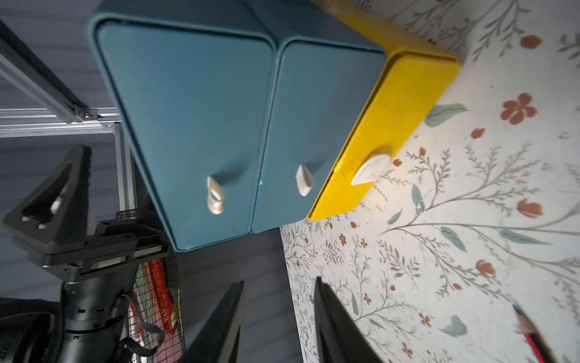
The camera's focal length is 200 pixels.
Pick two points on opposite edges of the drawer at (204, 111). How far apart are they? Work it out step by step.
Actual span ≈ 7.7 cm
Endpoints: (130, 139), (269, 88)
Apparent span = √((269 - 130)² + (139 - 88)²) = 148 px
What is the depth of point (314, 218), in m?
0.248
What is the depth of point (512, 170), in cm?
13.6
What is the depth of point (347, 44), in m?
0.112
